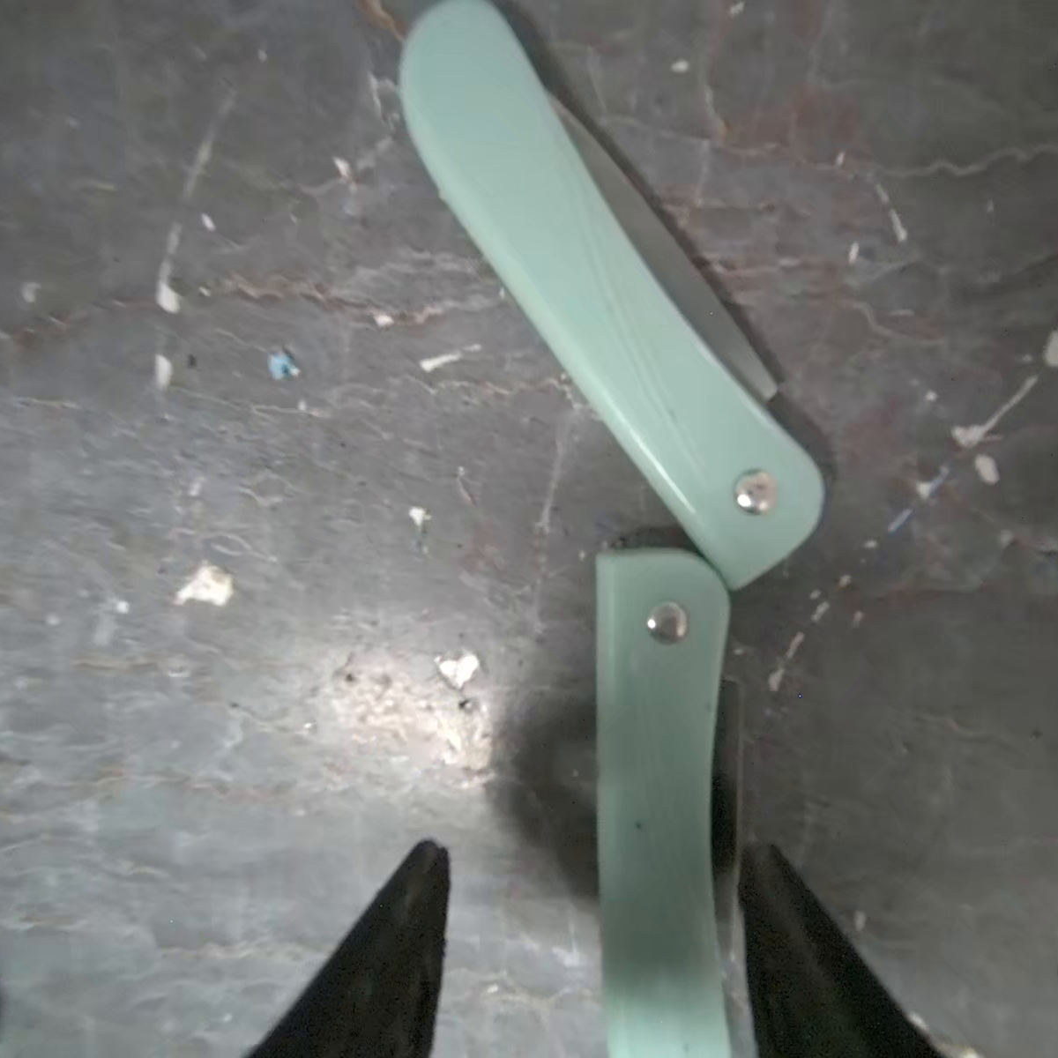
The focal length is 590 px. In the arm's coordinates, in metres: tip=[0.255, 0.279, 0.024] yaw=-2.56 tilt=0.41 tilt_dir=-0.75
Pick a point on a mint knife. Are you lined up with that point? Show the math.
Mint knife: pixel (658, 826)
Spot straight below the gripper: (611, 837)
Gap right in the picture ~ 0.008 m
Gap up in the picture ~ 0.002 m
Picture right, in the arm's axes = (cos(yaw), sin(yaw)) = (cos(-2.56), sin(-2.56)) = (-0.836, -0.549)
Picture up, in the arm's axes = (-sin(yaw), cos(yaw)) = (0.549, -0.836)
Move = gap right * picture right + gap up * picture up = 0.008 * (-0.836, -0.549) + 0.002 * (0.549, -0.836) = (-0.006, -0.006) m
New position = tip + move = (0.255, 0.279) + (-0.006, -0.006) = (0.249, 0.273) m
Distance to move = sqrt((-0.006)**2 + (-0.006)**2) = 0.008 m
Lined up (within 0.02 m)? 0.008 < 0.02, so yes
